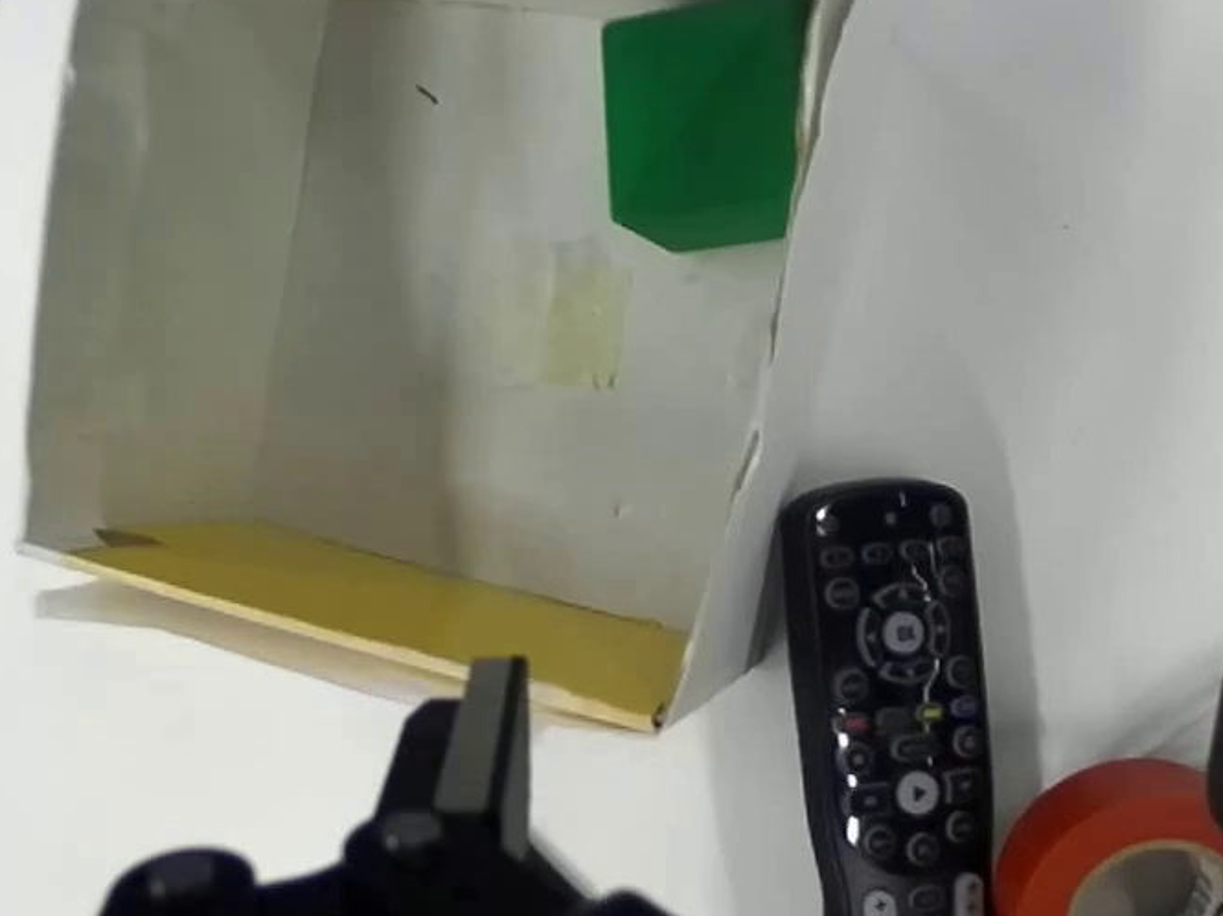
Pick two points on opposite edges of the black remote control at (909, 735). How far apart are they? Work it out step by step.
Actual size ≈ 4.9 cm
Opposite edges: (799, 745), (990, 728)
Apparent size = √((990 − 799)² + (745 − 728)²) = 192 px
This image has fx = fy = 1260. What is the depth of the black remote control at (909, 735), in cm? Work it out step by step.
Distance from the camera = focal length × actual size ÷ apparent size = 1260 × 4.9 ÷ 192 = 32.2 cm
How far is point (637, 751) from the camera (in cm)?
37.4
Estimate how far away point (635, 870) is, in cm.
37.6
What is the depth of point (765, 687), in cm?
36.0
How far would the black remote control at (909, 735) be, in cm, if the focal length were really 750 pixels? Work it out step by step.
Distance from the camera = focal length × actual size ÷ apparent size = 750 × 4.9 ÷ 192 = 19.1 cm
